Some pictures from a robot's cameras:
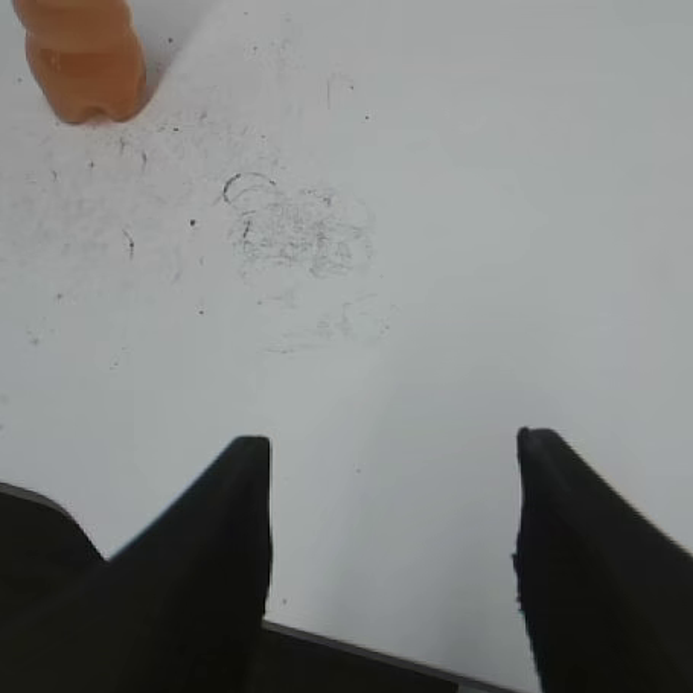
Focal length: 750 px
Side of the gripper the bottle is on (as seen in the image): left
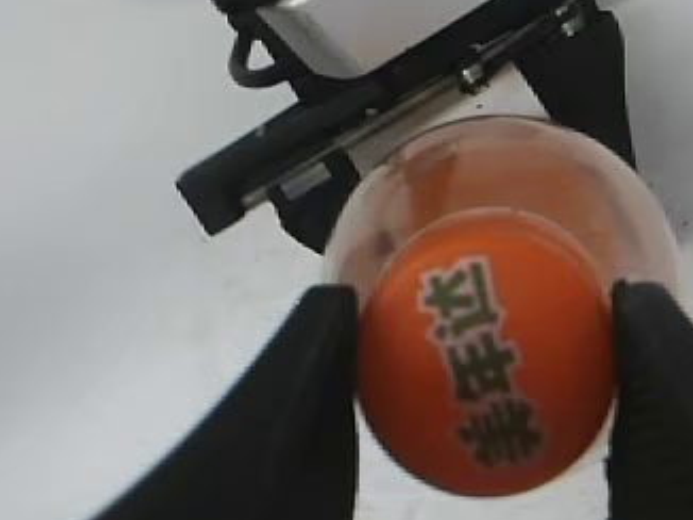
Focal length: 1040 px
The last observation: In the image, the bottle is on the right.
